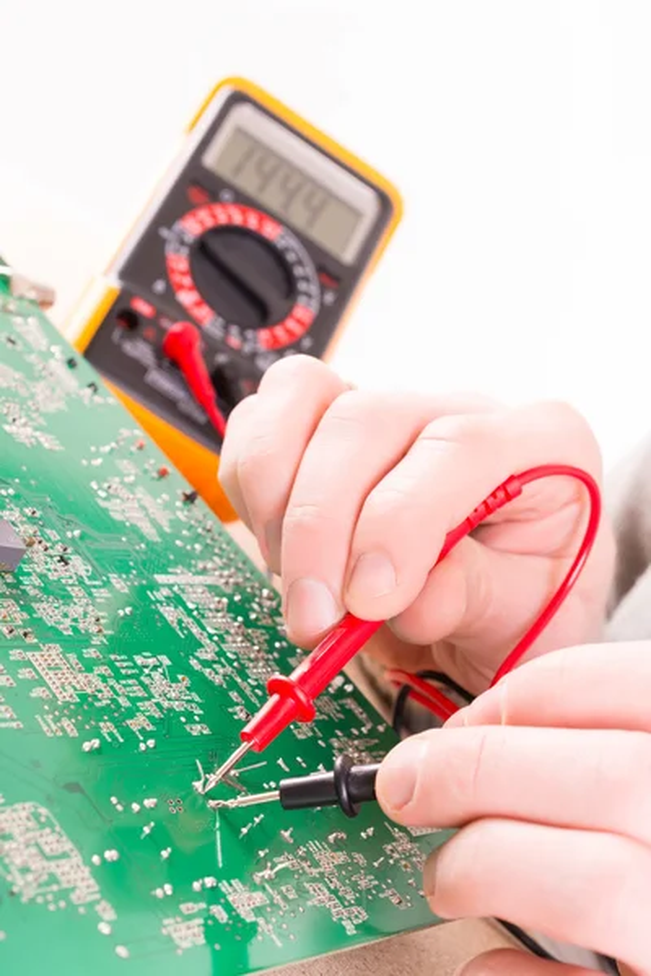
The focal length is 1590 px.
| breadth of the multimeter rotary dial at (243, 277) | 6.7 centimetres |
| depth order the multimeter lcd display at (293, 181) vs the black test probe at (318, 789) - farther | The multimeter lcd display |
| the digital multimeter at (235, 269) measured width | 8.9 centimetres |
| the multimeter lcd display at (293, 181) len | 7.6 centimetres |
